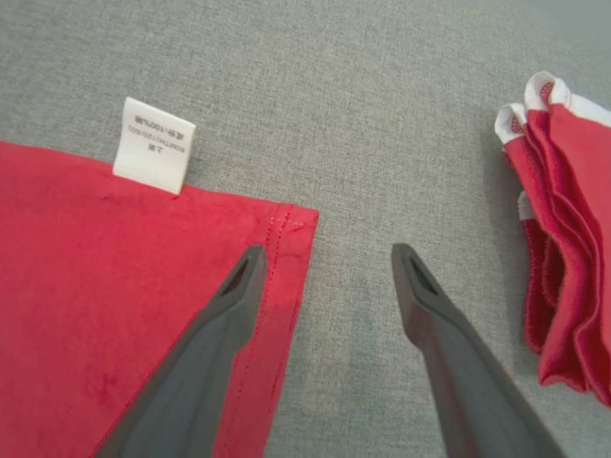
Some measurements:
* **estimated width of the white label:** 2.7 centimetres
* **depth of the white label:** 12.1 centimetres
